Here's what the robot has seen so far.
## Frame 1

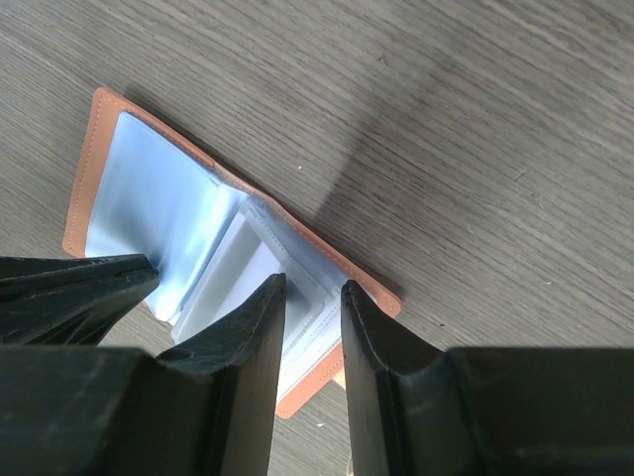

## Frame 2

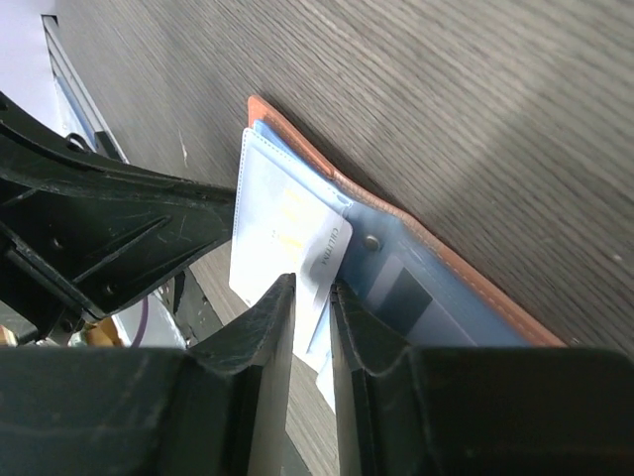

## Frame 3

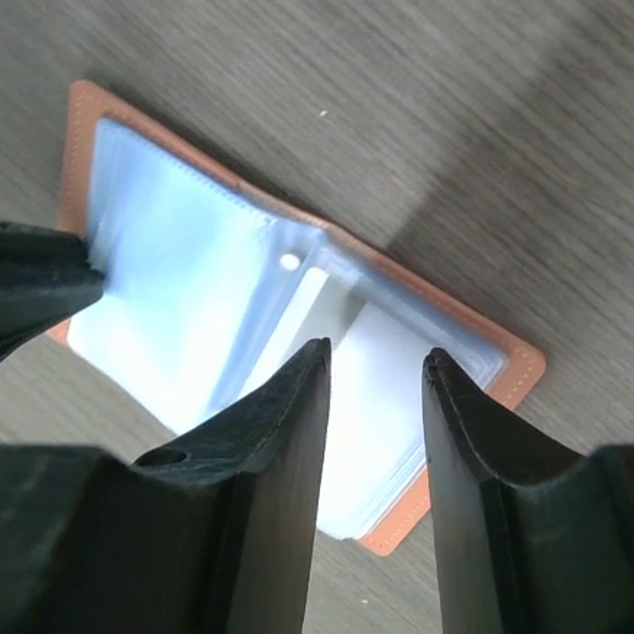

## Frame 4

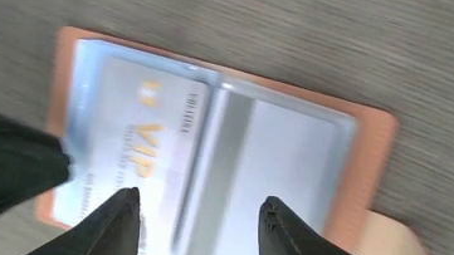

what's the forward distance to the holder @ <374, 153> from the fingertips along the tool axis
4.2 centimeters.
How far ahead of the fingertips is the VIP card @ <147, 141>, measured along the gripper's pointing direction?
6.6 centimeters.
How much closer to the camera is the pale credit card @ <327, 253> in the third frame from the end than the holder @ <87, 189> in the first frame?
5.0 centimeters.
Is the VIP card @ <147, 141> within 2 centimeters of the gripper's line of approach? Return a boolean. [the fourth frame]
False
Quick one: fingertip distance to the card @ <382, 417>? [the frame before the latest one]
3.4 centimeters.
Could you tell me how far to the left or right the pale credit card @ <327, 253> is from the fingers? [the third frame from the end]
0.6 centimeters to the right.
